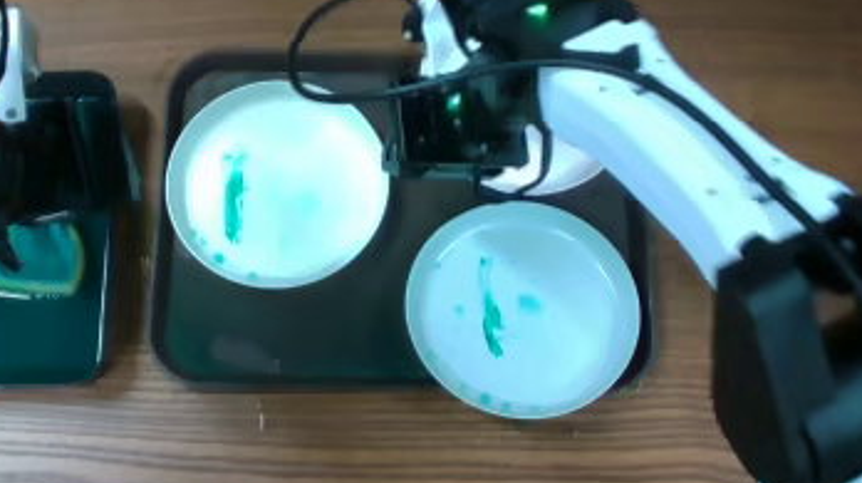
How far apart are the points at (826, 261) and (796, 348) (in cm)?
5.8
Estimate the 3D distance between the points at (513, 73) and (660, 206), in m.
0.12
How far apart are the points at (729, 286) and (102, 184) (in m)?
0.37
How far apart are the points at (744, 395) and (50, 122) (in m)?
0.41
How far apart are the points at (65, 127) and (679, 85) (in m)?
0.34
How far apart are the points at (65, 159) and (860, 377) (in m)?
0.44
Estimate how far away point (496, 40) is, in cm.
64.3
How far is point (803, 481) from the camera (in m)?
0.50
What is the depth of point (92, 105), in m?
0.69
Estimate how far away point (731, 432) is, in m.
0.54
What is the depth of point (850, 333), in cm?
51.4
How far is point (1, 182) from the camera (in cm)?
61.0
